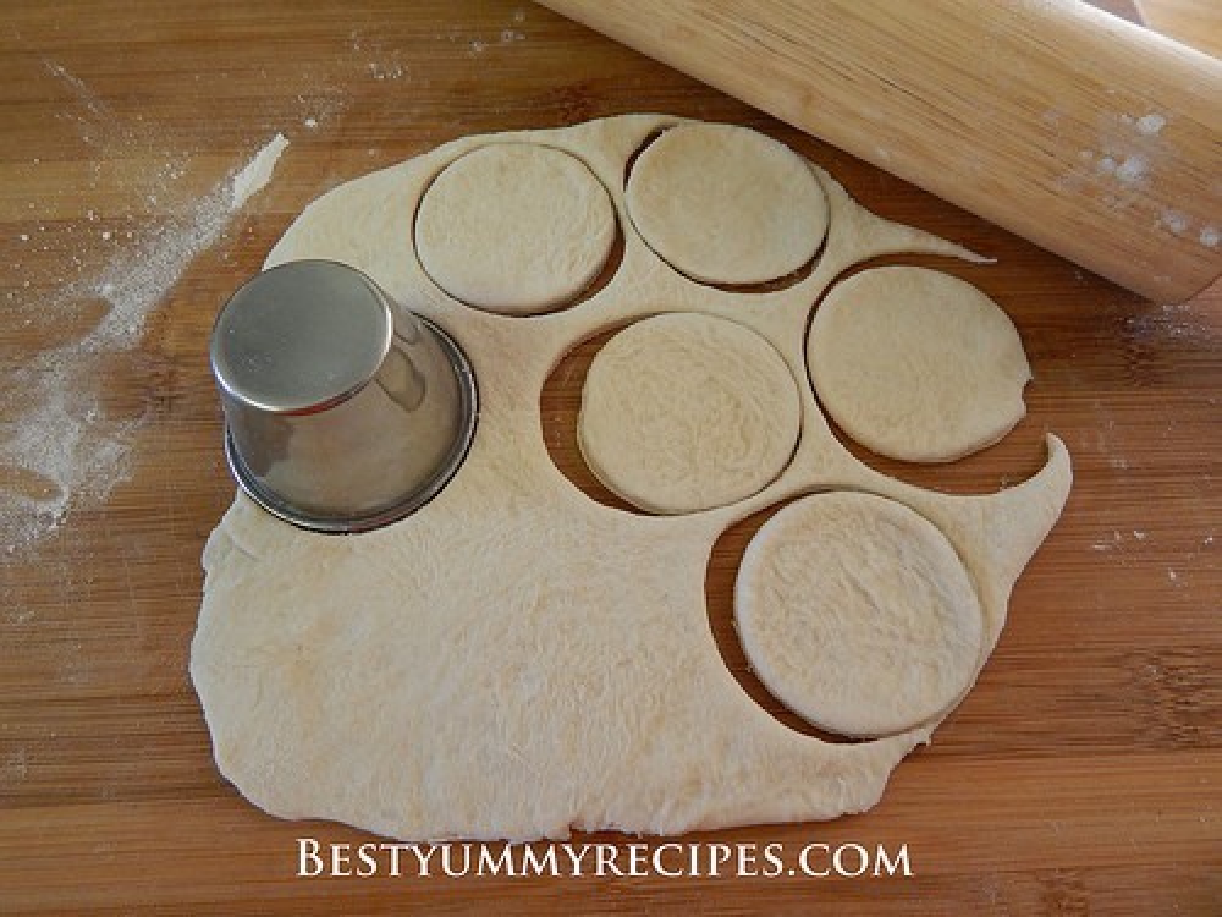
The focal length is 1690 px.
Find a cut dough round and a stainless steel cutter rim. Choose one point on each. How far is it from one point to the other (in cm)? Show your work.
Cut dough round: at (859, 615), depth ≈ 51.2 cm
Stainless steel cutter rim: at (394, 507), depth ≈ 52.8 cm
Difference in the image plane ≈ 14.6 cm
Depth difference = 52.8 − 51.2 = 1.6 cm
Total distance = √(difference in the image plane² + depth difference²) = √(14.6² + 1.6²) = 14.7 cm
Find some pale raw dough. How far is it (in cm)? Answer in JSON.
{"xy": [543, 585], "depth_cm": 51.5}
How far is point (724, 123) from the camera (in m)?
0.595
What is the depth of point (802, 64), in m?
0.539
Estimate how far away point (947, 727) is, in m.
0.509
